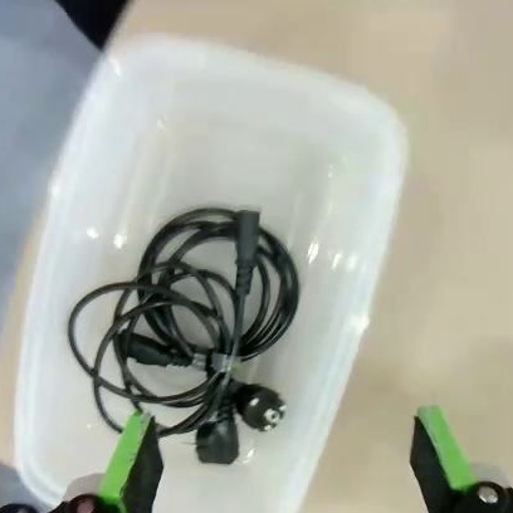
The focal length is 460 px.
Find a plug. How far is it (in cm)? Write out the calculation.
Position in the image: (258, 404)
Endpoints: (239, 386), (277, 424)
Size in the image = sqrt((277 - 239)^2 + (424 - 386)^2) = 54 px
Real size: about 4.5 cm
Depth = focal length * real size / size in the image = 460 * 4.5 / 54 = 38.3 cm
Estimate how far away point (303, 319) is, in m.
0.41
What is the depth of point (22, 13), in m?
1.08
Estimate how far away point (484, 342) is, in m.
0.44
